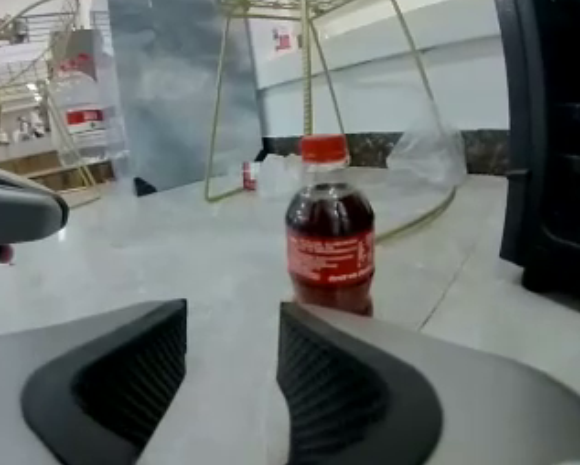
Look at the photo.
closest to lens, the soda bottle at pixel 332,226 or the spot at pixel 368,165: The soda bottle at pixel 332,226.
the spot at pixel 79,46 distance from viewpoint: 838 mm.
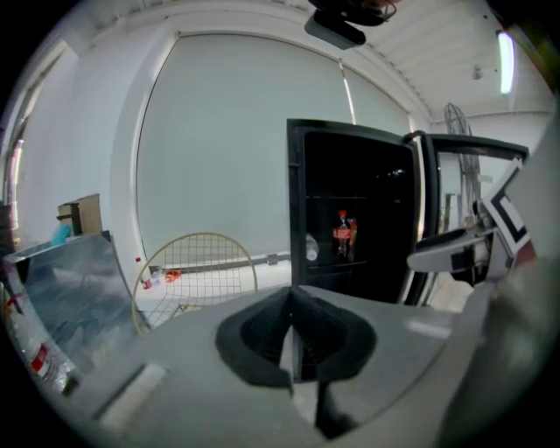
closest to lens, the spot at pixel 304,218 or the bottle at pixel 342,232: The spot at pixel 304,218.
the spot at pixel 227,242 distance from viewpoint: 843 mm.
